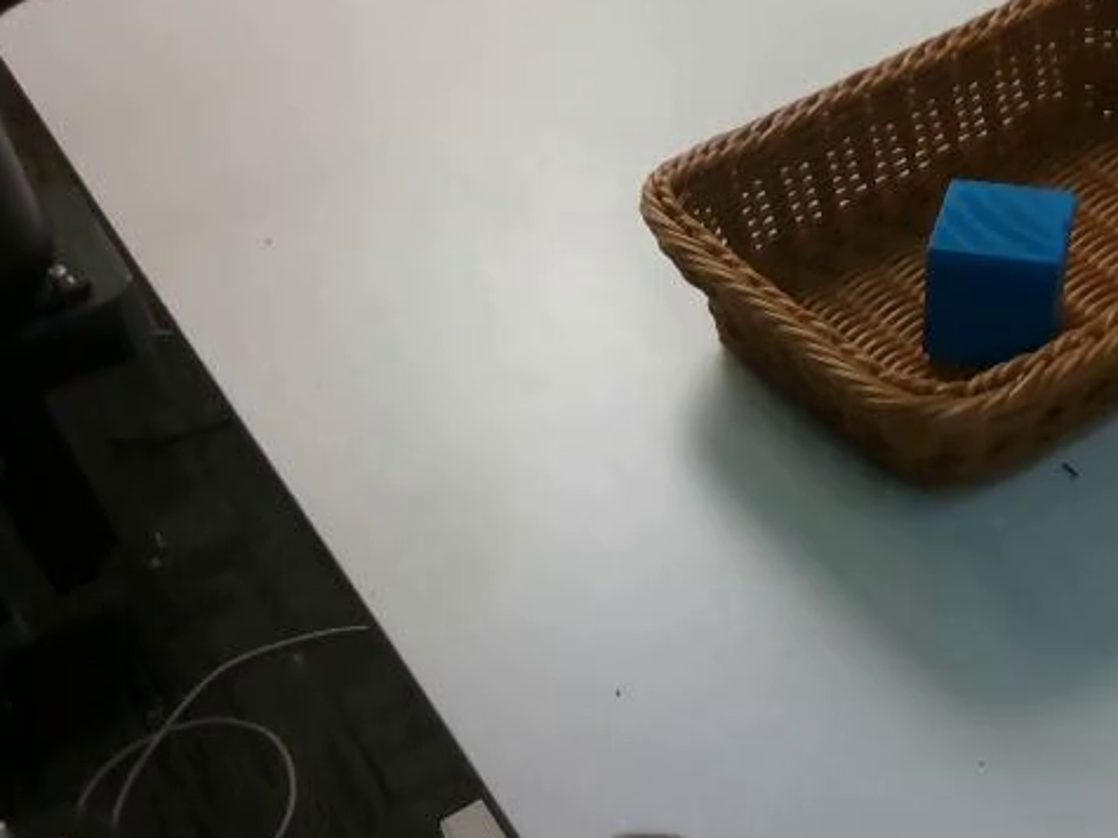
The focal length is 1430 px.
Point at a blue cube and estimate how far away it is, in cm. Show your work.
Position in the image: (999, 243)
Opposite edges: (925, 266), (1063, 284)
Size in pixels = sqrt((1063 - 925)^2 + (284 - 266)^2) = 139 px
Physical size ≈ 5.1 cm
Distance from the camera = focal length * physical size / size in pixels = 1430 * 5.1 / 139 = 52.5 cm
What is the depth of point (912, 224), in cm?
63.9
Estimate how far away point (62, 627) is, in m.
1.492
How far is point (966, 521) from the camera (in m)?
0.528
